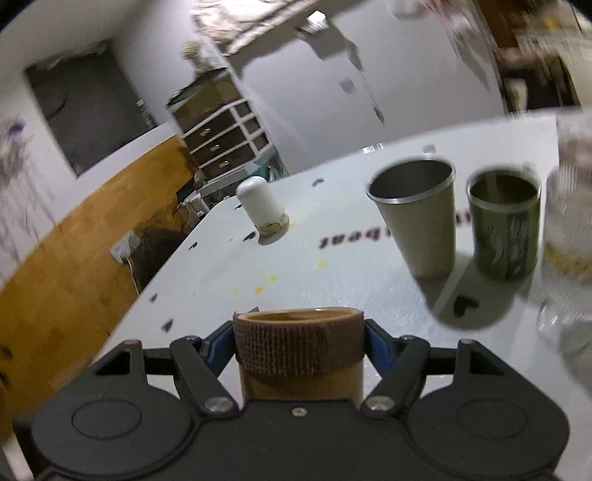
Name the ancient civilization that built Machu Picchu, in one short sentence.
The Inca civilization built Machu Picchu.
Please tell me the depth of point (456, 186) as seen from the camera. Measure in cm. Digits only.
35.8
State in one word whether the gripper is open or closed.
Closed
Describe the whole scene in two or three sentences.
A black gripper holds a tan, round container with a brown woven band above a white tabletop decorated with dark marks. Other items stand on the table, including a pale metal cup, a green cup, a clear glass item and a small white cylinder. The room behind is tilted and blurry, with white walls, a wooden panel and a drawer unit.
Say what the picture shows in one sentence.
The picture shows a gripper grasping a round, tan container with a woven band over a white table that holds several cups.
